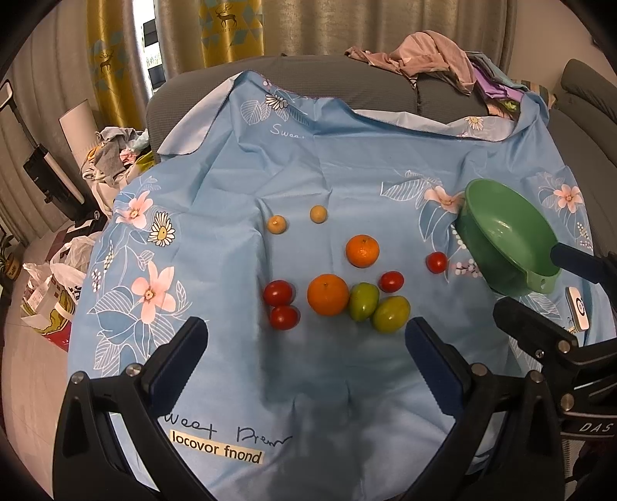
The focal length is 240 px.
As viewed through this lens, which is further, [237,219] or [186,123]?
[186,123]

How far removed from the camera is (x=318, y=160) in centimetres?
44.7

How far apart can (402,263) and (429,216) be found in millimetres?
96

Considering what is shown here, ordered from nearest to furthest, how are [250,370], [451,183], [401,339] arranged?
1. [250,370]
2. [401,339]
3. [451,183]

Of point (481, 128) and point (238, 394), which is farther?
point (481, 128)

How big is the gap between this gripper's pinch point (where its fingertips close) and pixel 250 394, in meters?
0.115

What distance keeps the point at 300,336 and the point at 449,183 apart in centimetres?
41.5

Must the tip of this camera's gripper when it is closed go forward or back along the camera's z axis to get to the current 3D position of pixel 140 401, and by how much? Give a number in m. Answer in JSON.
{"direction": "back", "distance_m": 0.084}

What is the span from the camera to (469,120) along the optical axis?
0.480 meters

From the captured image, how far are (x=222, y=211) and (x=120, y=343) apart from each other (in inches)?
9.52

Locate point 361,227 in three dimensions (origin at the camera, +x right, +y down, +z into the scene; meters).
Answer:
(0.077, -0.035, 0.342)

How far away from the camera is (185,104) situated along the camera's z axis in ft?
1.502

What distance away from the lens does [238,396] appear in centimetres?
19.4

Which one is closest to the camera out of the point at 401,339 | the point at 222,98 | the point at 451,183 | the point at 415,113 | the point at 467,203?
the point at 401,339

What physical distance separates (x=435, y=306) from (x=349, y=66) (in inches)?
24.22

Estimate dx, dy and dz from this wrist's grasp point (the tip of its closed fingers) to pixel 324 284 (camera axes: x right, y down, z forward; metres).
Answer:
(0.016, -0.001, 0.112)

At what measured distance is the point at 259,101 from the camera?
480mm

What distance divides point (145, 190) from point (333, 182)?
0.378m

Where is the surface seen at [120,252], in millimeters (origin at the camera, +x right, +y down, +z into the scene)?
(-306, 1, 294)

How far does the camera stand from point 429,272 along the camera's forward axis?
28.9 centimetres

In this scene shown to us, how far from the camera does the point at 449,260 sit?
281mm

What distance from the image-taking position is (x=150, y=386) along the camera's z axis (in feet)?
0.181

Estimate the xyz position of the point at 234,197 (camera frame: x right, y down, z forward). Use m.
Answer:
(-0.114, -0.082, 0.339)

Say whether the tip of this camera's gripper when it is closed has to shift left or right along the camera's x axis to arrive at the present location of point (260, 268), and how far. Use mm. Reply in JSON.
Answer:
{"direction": "left", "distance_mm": 56}

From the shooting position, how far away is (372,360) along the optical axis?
0.722 ft

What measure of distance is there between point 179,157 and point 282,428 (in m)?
0.587
